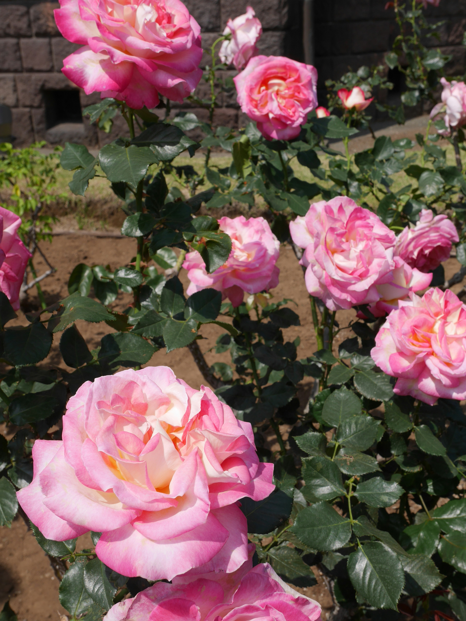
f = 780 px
the green leaf near 376,575 z distance from camera - 0.49 m
direct distance the green leaf near 376,575–the large pink rose near 150,476 - 0.17 m
the large pink rose near 150,476 camera range - 0.43 m
depth reading for the spot at pixel 329,273 - 0.54 m
the spot at pixel 85,17 farther than the spot at pixel 238,443 by - 0.07 m
the spot at pixel 430,307 z distance from camera - 0.53 m
the spot at pixel 430,307–the spot at pixel 85,17 distance - 0.30 m
